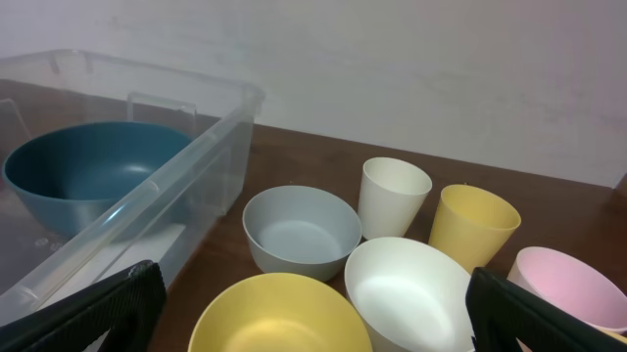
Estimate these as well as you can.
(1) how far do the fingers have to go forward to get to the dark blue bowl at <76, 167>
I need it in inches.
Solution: Around 9.8 in forward.
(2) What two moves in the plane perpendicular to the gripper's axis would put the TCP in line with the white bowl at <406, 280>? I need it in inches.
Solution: The alignment correction needed for the white bowl at <406, 280> in the tool frame is 3.7 in to the right and 6.2 in down.
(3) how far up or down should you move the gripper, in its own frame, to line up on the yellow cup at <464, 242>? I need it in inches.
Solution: The up/down move of the end effector in its own frame that lines it up with the yellow cup at <464, 242> is 4.6 in down.
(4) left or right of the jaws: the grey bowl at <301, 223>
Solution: For the grey bowl at <301, 223>, it's left.
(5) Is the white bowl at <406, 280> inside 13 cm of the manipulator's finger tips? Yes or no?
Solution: no
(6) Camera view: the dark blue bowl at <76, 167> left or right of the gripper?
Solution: Left, as far as I can tell.
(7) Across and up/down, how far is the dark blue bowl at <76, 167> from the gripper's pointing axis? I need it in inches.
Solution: You'd move 10.3 in to the left and 2.7 in down.
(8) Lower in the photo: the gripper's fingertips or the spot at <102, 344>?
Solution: The spot at <102, 344> is lower in the photo.
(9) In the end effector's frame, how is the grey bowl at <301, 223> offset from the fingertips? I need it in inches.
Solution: The fingertips will meet the grey bowl at <301, 223> after a gripper-frame move of 0.5 in to the left, 5.5 in down and 9.8 in forward.
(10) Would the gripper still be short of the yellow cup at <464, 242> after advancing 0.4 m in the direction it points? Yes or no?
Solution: no
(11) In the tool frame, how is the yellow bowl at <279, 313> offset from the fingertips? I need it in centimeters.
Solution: The hand-frame displacement from the fingertips to the yellow bowl at <279, 313> is 2.6 cm to the left, 14.3 cm down and 11.9 cm forward.
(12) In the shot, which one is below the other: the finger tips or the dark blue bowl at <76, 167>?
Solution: In the shot, the finger tips are below the dark blue bowl at <76, 167>.
